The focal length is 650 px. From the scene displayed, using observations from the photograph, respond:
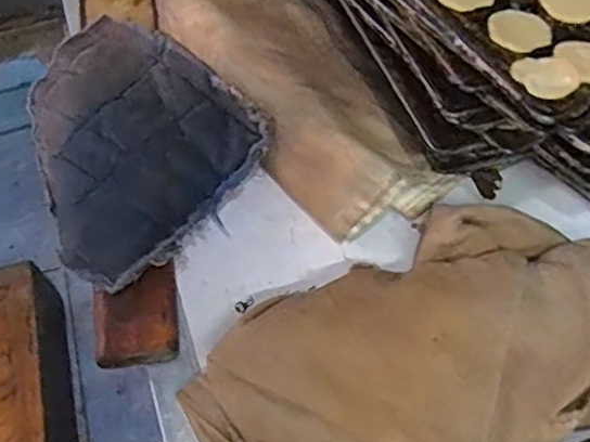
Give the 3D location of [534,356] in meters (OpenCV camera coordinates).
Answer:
(0.128, 0.073, 0.344)

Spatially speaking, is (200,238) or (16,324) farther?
(16,324)

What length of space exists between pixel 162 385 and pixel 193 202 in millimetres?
117

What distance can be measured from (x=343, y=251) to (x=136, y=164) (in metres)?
0.148

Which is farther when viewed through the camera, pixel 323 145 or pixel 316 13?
pixel 316 13

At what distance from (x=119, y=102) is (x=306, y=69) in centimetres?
13.3

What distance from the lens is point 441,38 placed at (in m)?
0.357

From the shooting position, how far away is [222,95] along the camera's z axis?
1.525 ft

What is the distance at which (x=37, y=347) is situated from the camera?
40.04 inches

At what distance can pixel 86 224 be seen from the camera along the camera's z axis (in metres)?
0.405

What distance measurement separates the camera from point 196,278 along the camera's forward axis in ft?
1.391

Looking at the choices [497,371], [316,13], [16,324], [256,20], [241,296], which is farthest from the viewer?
[16,324]

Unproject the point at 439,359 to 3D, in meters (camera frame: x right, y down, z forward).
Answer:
(0.078, 0.074, 0.348)

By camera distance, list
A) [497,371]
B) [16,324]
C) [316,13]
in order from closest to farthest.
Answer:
[497,371]
[316,13]
[16,324]

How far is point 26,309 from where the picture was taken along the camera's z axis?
3.470 feet

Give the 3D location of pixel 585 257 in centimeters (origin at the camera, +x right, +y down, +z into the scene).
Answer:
(16.7, 2.1, 37.2)

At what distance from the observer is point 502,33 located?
0.356m

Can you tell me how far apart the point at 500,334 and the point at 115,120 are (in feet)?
0.942

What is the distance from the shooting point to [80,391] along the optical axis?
3.865 ft

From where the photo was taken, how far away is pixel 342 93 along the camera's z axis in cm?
45.5

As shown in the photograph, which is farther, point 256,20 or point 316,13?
point 316,13

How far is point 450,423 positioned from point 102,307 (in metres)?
0.207

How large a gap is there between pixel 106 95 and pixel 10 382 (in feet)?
2.296
